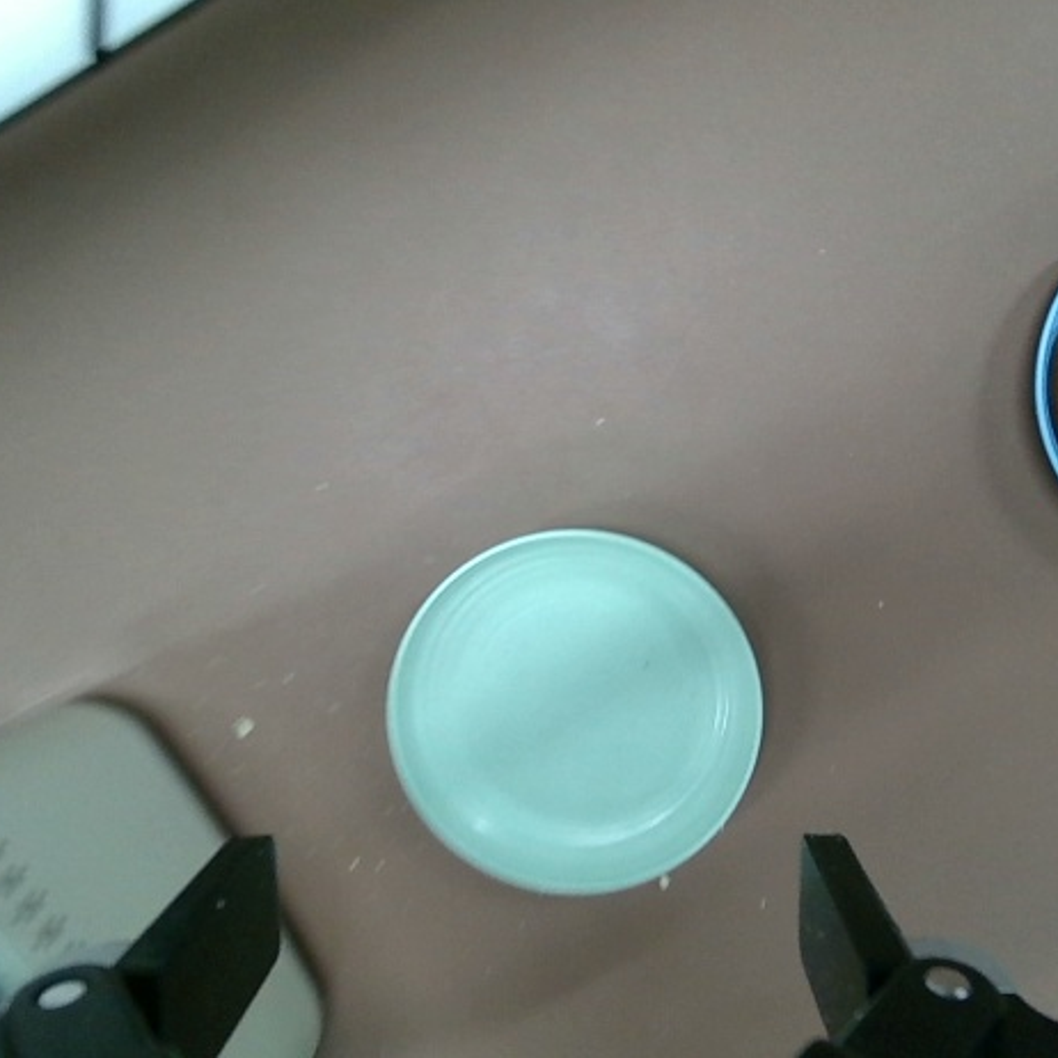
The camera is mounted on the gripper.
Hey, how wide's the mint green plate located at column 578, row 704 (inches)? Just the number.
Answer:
7.8
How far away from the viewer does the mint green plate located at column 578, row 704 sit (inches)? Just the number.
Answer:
19.1
